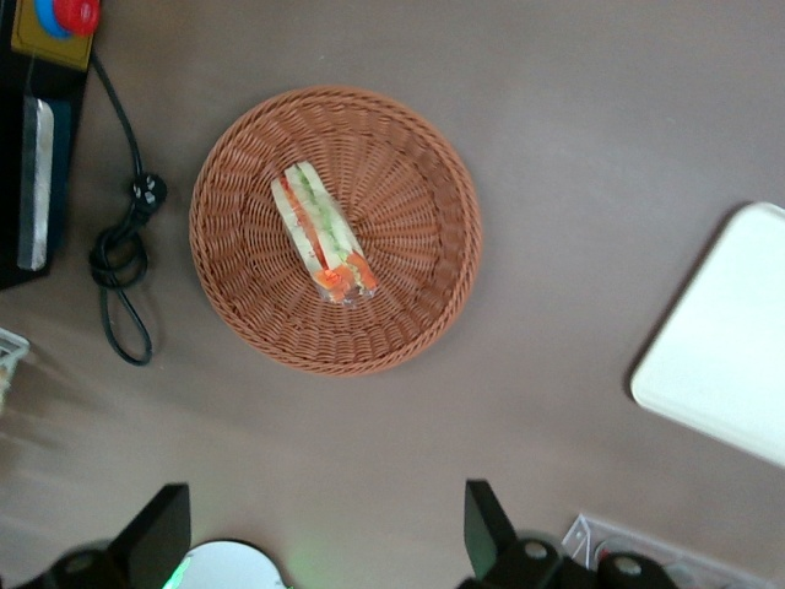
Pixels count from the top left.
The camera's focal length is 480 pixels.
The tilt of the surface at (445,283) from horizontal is 62°.
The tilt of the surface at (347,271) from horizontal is 64°.
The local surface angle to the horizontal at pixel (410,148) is 58°.
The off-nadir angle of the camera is 16°.
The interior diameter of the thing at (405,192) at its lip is 27.6 centimetres.
